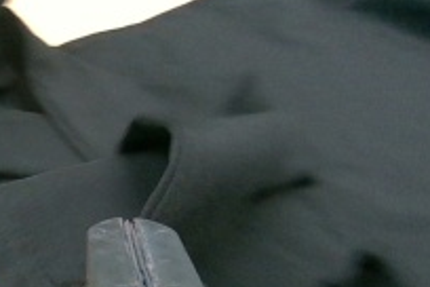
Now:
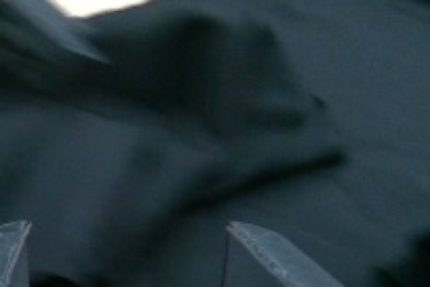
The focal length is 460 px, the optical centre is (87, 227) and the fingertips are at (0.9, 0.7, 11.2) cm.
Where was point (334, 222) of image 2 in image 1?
[298, 238]
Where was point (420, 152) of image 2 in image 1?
[383, 174]
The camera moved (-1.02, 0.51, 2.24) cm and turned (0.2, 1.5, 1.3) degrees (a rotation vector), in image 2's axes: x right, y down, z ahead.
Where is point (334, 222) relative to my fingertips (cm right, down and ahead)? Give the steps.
In image 1: (298, 238)
Lens distortion: small
Corrected for the turn = (298, 238) rotated by (-0.2, -1.5, -1.3) degrees = (284, 235)
Shift in x = 284 - 334 = -50 px
Pixels from centre = 284 - 87 = 197 px
Depth = (focal length × move right - pixels from centre × move ahead) / shift = (460 × (-1.02) - 197 × 2.24) / (-50) = (-469.2 - 441.28) / (-50) = -910.48 / (-50) = 18.2 cm
Right of the camera = (x - centre x) × depth / focal length = (334 - 87) × 18.2 / 460 = 9.8 cm
Down from the camera = (y - centre y) × depth / focal length = (222 - 227) × 18.2 / 460 = -0.2 cm
From the fingertips = (right, down, depth) - fingertips = (9.8, -0.2, 18.2) - (0.9, 0.7, 11.2) = (8.9, -0.9, 7.0) cm
Between the fingers? no
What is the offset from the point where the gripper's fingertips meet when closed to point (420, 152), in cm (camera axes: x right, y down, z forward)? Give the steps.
In image 1: (383, 174)
Lens distortion: small
Corrected for the turn = (383, 174) rotated by (-0.2, -1.5, -1.3) degrees = (365, 170)
Shift in x = 365 - 420 = -55 px
Pixels from centre = 365 - 87 = 278 px
Depth = (focal length × move right - pixels from centre × move ahead) / shift = (460 × (-1.02) - 278 × 2.24) / (-55) = (-469.2 - 622.72) / (-55) = -1091.92 / (-55) = 19.9 cm
Right of the camera ≈ 14.6 cm
Down from the camera ≈ -3.2 cm
From the fingertips = (right, down, depth) - fingertips = (14.6, -3.2, 19.9) - (0.9, 0.7, 11.2) = (13.7, -3.9, 8.7) cm
Between the fingers? no
